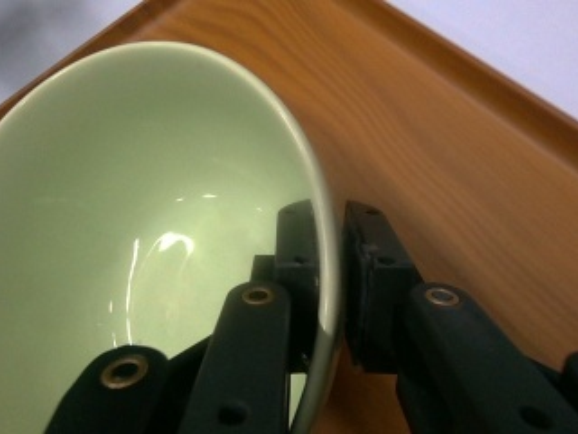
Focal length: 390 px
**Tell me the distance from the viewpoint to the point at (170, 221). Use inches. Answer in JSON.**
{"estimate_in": 6.7}

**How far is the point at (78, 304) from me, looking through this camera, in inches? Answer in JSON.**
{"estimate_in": 6.4}

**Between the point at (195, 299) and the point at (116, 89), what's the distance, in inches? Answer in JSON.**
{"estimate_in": 3.2}

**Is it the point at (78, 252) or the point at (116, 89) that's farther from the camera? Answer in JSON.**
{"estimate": "point at (78, 252)"}

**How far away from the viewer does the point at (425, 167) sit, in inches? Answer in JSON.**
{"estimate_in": 6.0}

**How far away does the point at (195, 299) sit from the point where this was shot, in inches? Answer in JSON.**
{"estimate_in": 6.1}

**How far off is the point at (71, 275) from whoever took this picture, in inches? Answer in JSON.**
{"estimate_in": 6.5}

